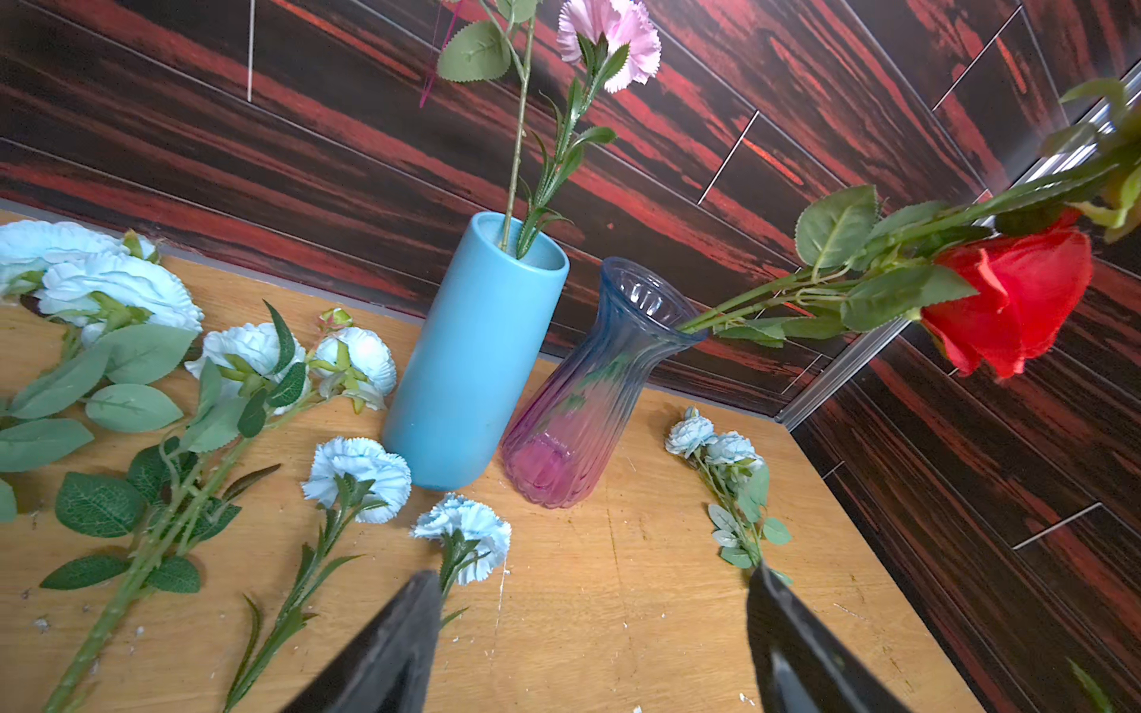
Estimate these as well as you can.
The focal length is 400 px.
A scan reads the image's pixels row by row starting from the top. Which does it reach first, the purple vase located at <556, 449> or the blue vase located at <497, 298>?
the blue vase
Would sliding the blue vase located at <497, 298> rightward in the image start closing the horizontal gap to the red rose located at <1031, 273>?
yes
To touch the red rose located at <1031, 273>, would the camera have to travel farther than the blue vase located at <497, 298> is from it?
no
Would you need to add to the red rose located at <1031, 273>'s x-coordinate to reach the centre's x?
no
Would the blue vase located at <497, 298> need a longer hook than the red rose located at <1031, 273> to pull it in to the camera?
yes
